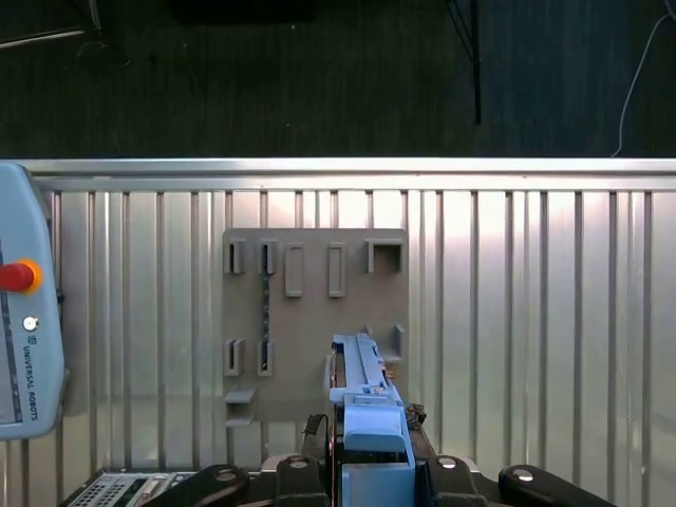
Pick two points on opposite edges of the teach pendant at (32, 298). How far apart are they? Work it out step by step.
Physical size ≈ 27.3 cm
Opposite edges: (32, 181), (32, 437)
Apparent size = 437 - 181 = 256 px
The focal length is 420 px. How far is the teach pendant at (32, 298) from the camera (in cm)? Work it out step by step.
Distance = focal length · physical size / apparent size = 420 · 27.3 / 256 = 44.8 cm
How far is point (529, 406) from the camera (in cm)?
47.5
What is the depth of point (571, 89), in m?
1.283
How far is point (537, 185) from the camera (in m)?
0.470
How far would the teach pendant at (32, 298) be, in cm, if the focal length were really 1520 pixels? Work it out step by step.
Distance = focal length · physical size / apparent size = 1520 · 27.3 / 256 = 162.1 cm
